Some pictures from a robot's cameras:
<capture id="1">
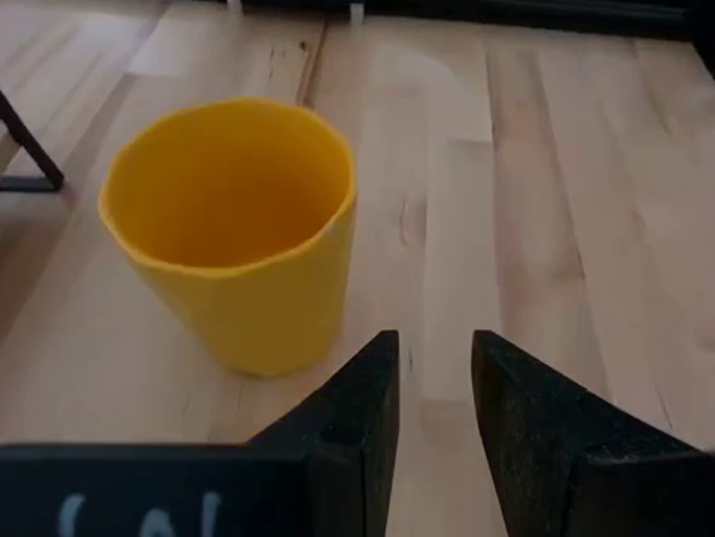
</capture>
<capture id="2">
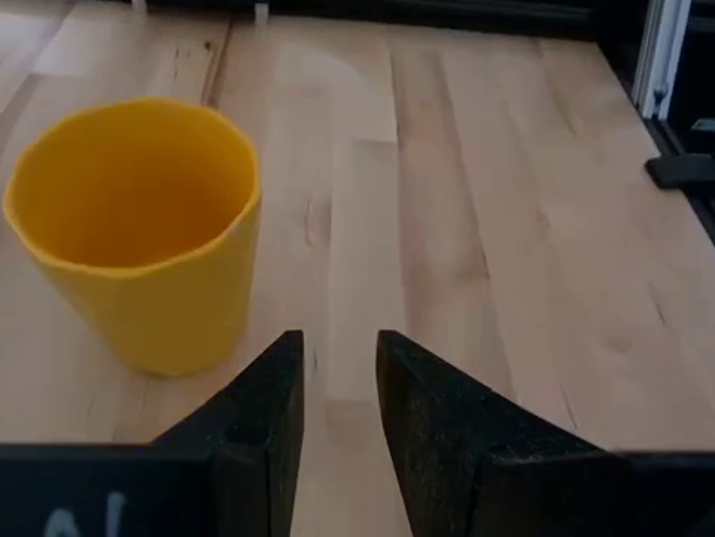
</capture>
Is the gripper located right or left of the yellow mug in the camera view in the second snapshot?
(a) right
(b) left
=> a
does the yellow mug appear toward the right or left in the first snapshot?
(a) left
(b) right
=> a
